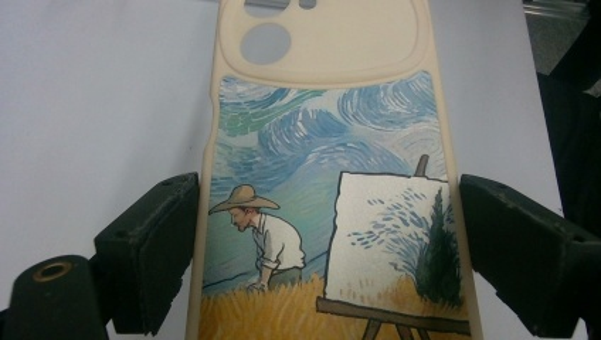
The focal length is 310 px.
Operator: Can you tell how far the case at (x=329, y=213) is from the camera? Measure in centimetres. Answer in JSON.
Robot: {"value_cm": 8.1}
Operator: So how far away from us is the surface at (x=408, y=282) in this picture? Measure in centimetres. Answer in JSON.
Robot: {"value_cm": 7.6}
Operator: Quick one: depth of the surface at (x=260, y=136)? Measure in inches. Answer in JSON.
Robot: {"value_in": 3.4}
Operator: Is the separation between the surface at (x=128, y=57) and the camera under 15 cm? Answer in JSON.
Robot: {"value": false}
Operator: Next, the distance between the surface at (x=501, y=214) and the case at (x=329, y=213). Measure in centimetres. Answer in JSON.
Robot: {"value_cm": 4.0}
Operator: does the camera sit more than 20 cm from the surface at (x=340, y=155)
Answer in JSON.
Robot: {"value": false}
